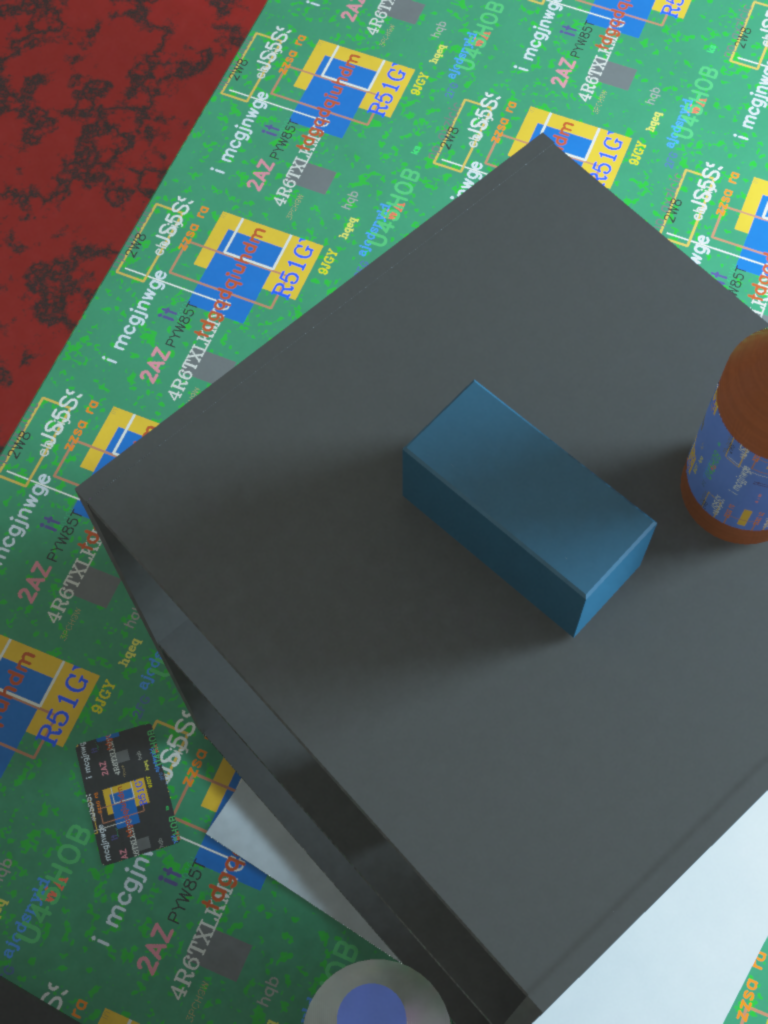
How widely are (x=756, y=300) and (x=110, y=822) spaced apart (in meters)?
0.63

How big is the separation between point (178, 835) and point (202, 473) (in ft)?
1.32

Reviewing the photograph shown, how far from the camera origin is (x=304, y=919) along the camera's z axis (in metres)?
0.91

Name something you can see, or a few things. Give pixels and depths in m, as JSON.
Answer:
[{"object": "block", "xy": [525, 507], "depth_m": 0.552}]

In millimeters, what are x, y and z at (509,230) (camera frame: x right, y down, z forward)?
(59, -133, 662)

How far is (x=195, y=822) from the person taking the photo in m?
0.94

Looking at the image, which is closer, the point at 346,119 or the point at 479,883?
the point at 479,883

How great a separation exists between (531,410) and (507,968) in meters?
0.24

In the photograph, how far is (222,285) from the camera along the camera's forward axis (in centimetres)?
111.4

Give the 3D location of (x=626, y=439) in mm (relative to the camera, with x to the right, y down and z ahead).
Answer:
(107, -32, 616)

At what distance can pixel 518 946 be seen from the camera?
530mm

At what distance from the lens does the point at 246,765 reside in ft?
3.10

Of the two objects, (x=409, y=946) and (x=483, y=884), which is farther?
(x=409, y=946)

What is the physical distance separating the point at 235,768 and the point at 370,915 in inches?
5.23

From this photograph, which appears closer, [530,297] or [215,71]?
[530,297]

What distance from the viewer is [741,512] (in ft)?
1.86

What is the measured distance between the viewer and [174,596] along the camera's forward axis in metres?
0.59

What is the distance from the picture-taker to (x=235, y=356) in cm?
108.7
